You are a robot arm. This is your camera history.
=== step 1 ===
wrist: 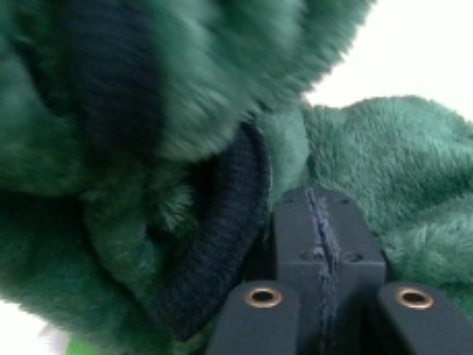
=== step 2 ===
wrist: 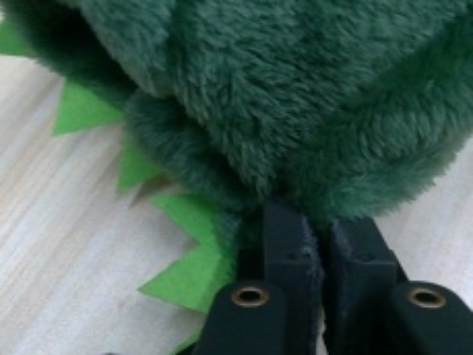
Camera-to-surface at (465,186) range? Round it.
12 cm
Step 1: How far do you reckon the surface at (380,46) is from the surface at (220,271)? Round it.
15 cm
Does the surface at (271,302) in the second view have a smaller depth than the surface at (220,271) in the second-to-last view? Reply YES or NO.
YES
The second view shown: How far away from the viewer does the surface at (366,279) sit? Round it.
7 cm
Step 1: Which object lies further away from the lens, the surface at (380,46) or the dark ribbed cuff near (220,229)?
the surface at (380,46)
